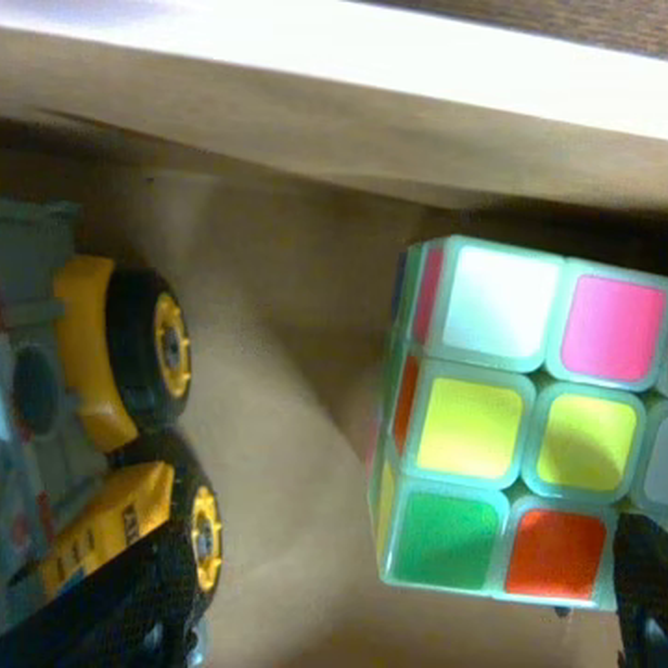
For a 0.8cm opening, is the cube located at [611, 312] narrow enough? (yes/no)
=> No
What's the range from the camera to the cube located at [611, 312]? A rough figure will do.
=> 10cm
